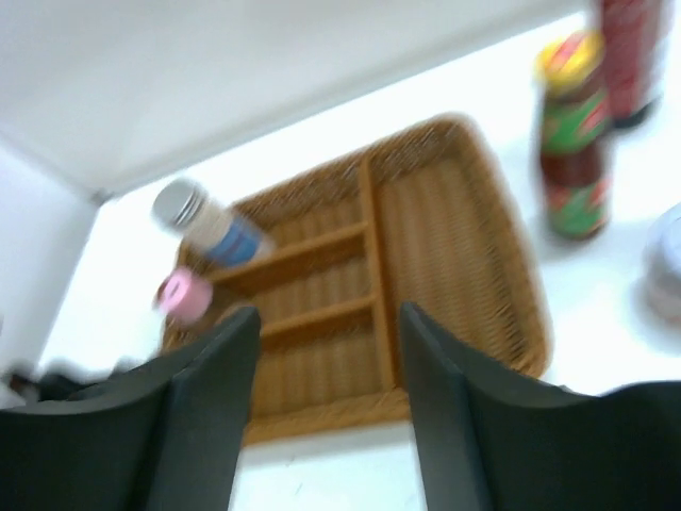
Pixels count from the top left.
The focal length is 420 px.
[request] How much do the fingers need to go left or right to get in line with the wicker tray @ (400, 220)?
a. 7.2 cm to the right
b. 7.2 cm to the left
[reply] a.
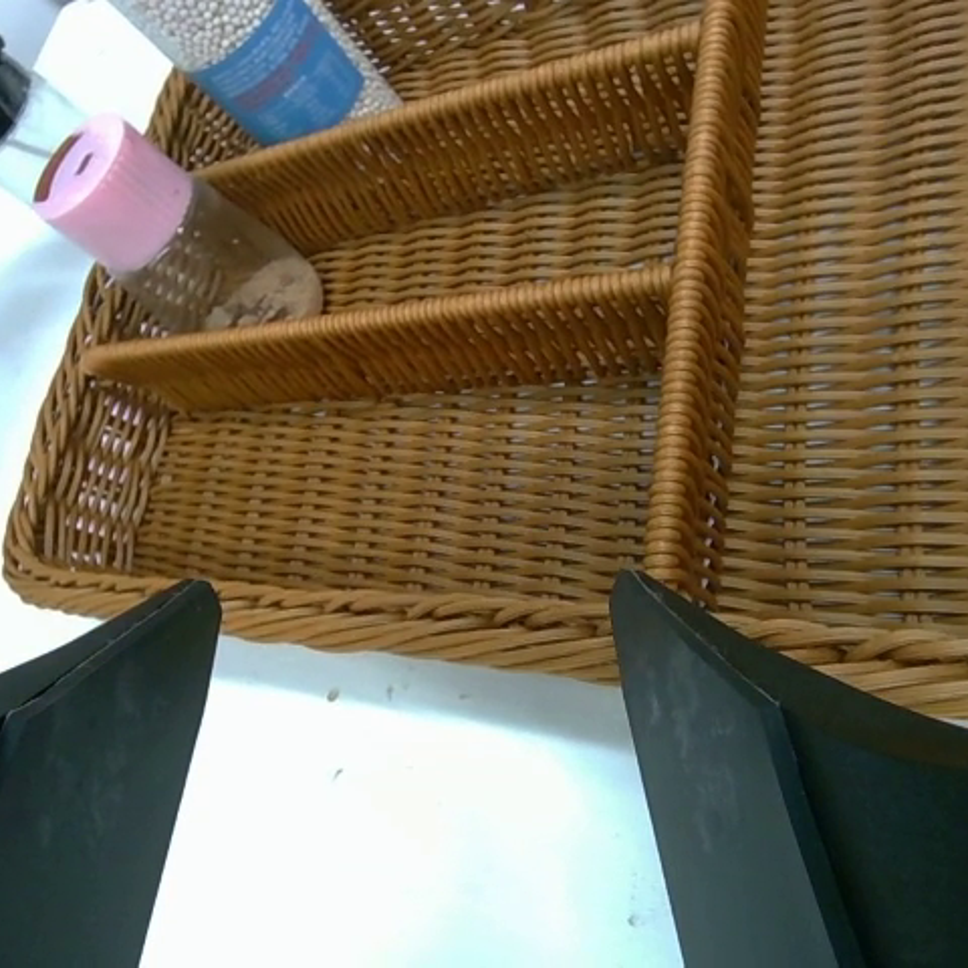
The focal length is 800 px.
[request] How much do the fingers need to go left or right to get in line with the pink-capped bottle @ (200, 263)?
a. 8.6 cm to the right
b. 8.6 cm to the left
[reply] b.
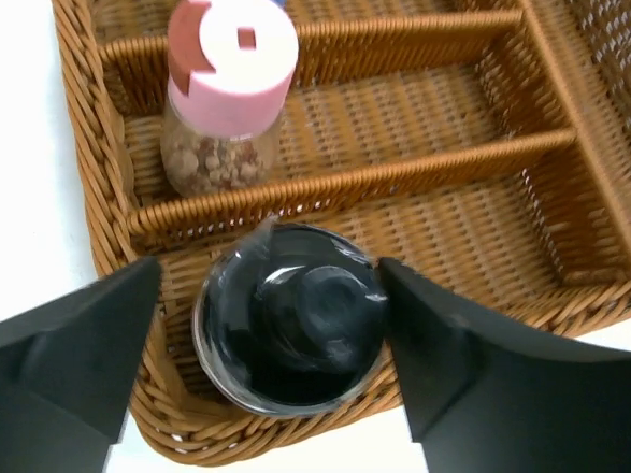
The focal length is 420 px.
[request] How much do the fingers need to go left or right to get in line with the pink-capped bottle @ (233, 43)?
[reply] 1.1 cm to the left
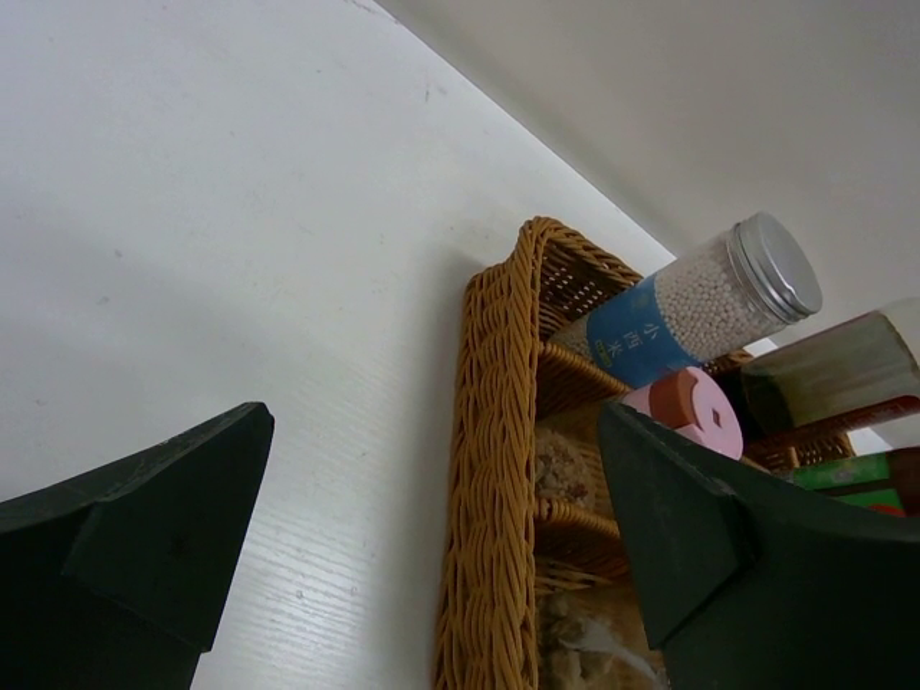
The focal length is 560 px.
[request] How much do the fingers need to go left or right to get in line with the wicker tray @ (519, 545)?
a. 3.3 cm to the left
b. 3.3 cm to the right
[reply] b.
